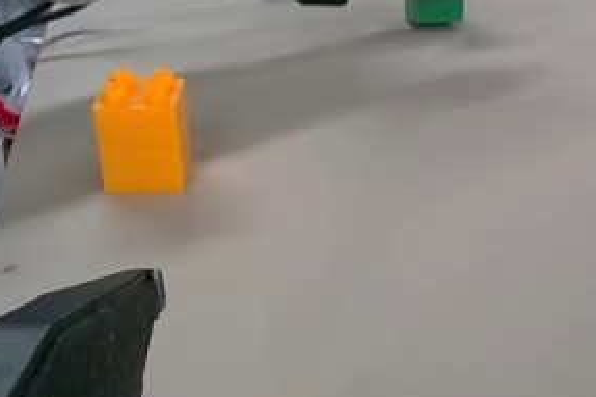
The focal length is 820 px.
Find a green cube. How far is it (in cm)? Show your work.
Location: (426, 9)
Endpoints: (405, 12), (463, 7)
Size in pixels = sqrt((463 - 405)^2 + (12 - 7)^2) = 58 px
True size ≈ 3.7 cm
Distance from the camera = focal length * true size / size in pixels = 820 * 3.7 / 58 = 52.3 cm
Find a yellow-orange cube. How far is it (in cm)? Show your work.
Location: (140, 115)
Endpoints: (142, 80), (142, 192)
Size in pixels = 192 - 80 = 112 px
True size ≈ 4.6 cm
Distance from the camera = focal length * true size / size in pixels = 820 * 4.6 / 112 = 33.7 cm
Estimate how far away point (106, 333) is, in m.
0.086
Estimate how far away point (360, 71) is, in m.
0.477
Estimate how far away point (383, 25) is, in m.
0.550
